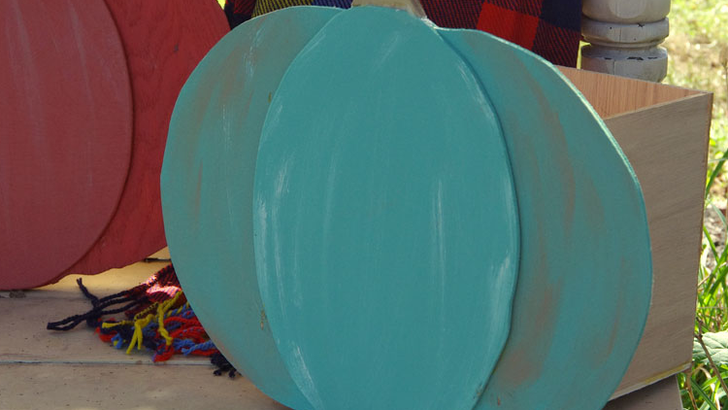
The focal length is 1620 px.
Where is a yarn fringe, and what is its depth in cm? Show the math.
Position in the image: (148, 321)
Endpoints: (49, 323), (236, 369)
Size in pixels = √((236 - 49)² + (369 - 323)²) = 193 px
Actual size ≈ 14.1 cm
Depth = focal length × actual size / size in pixels = 1620 × 14.1 / 193 = 118.4 cm
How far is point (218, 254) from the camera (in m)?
1.07
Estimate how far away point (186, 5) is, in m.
1.22
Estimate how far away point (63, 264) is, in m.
1.24
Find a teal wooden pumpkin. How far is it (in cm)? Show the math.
Position in the image: (406, 222)
Endpoints: (215, 48), (600, 405)
Size in pixels = √((600 - 215)² + (405 - 48)²) = 525 px
Actual size ≈ 32.0 cm
Depth = focal length × actual size / size in pixels = 1620 × 32.0 / 525 = 98.7 cm
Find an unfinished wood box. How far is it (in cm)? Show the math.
Position in the image: (669, 205)
Endpoints: (648, 83), (675, 371)
Size in pixels = √((675 - 648)² + (371 - 83)²) = 289 px
Actual size ≈ 19.0 cm
Depth = focal length × actual size / size in pixels = 1620 × 19.0 / 289 = 106.5 cm
